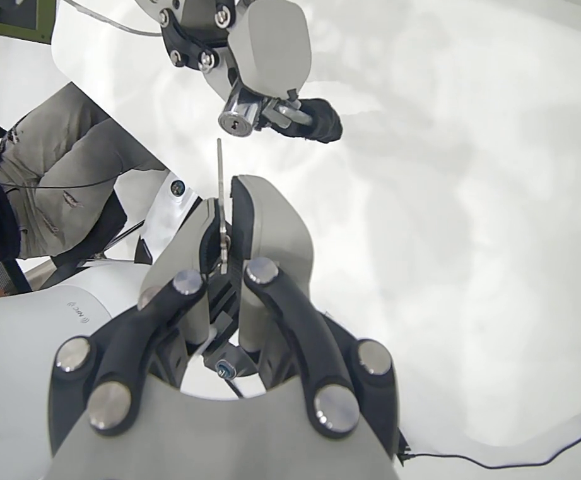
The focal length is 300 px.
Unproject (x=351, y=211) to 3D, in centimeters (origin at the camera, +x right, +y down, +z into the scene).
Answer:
(7.5, -3.6, 40.0)

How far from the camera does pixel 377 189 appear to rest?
380 millimetres

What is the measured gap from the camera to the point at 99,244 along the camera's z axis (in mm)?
843

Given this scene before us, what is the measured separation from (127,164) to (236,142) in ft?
1.573

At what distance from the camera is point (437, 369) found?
42.5 cm

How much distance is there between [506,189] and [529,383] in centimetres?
22.9

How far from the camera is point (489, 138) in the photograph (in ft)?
1.070

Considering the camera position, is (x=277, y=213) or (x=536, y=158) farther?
(x=536, y=158)

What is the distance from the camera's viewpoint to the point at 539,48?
0.286 meters

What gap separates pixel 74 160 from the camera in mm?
672

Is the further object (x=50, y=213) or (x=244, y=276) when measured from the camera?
(x=50, y=213)

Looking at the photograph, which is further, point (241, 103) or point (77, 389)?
point (241, 103)

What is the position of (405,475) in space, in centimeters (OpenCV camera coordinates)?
(44.6, 91.6, 131.5)

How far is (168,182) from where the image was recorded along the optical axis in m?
0.822

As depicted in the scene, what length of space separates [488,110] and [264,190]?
0.316m

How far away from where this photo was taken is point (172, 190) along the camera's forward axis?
0.819 meters

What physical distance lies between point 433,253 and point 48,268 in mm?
1145
